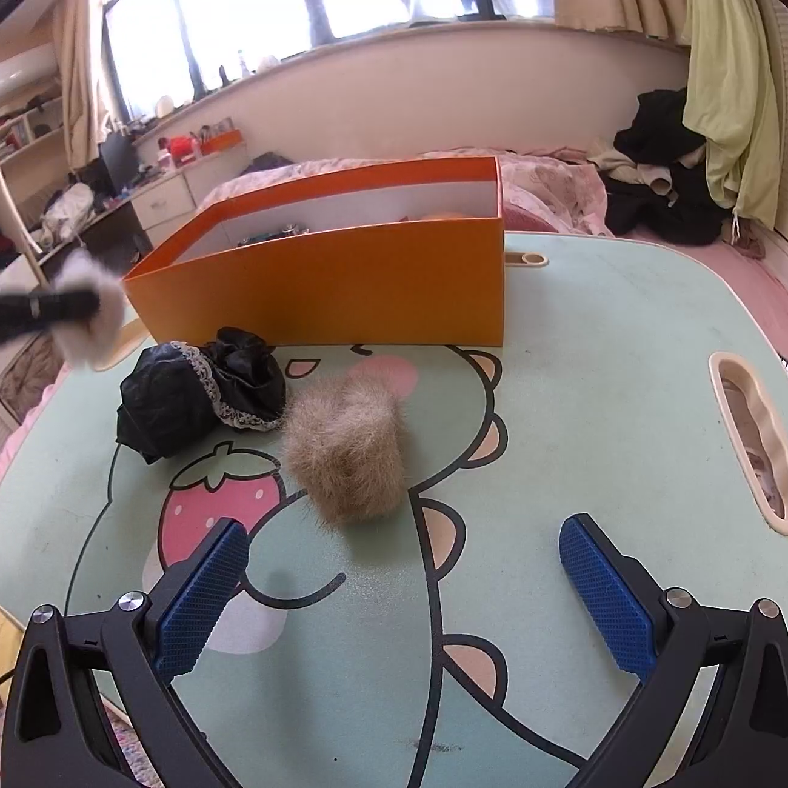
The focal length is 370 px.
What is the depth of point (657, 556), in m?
0.10
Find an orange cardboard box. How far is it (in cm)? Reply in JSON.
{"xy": [374, 272], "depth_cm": 16.0}
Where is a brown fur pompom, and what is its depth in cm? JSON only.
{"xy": [344, 425], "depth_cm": 10.7}
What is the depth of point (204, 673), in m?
0.10
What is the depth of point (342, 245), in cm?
15.1
